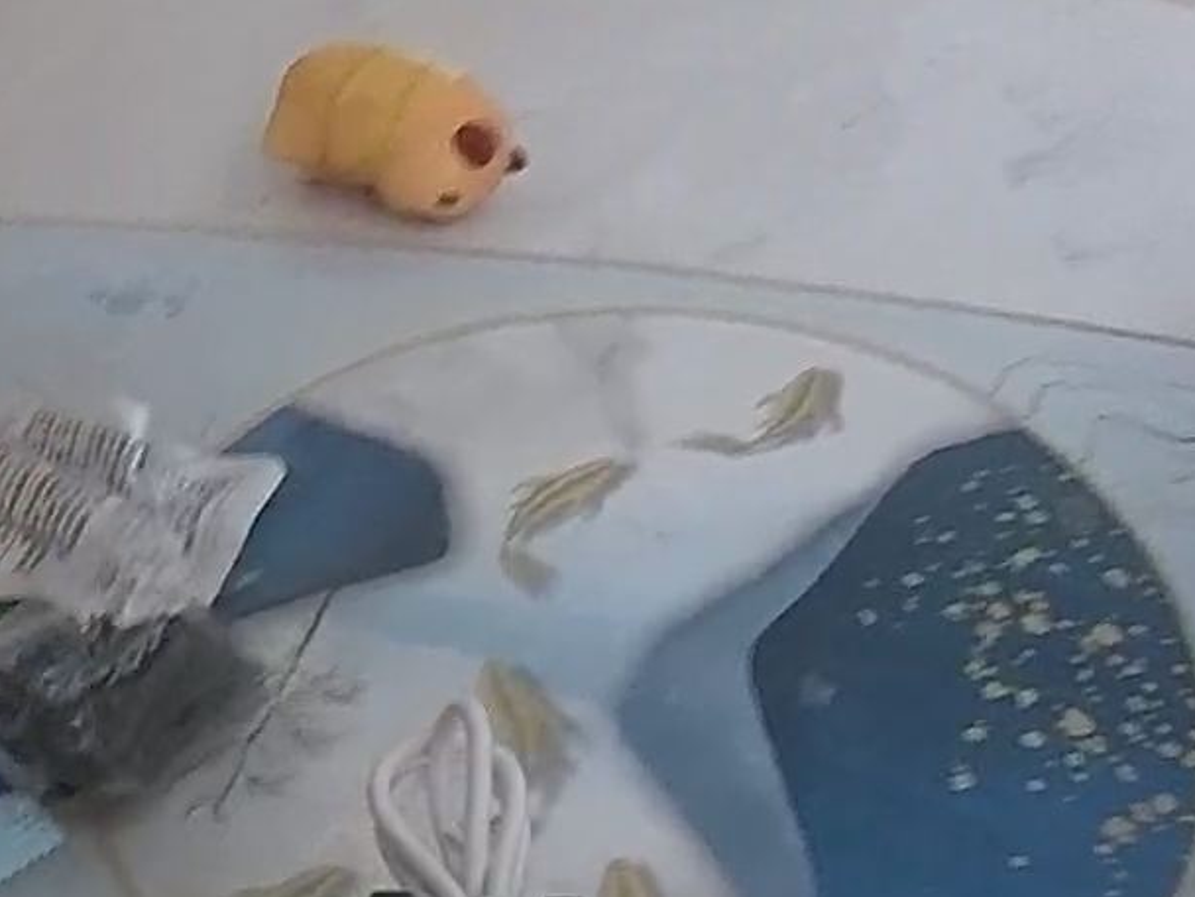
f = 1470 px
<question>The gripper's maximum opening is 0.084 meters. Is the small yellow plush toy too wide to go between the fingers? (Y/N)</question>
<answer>N</answer>
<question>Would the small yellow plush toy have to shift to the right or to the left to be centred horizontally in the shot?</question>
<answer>right</answer>
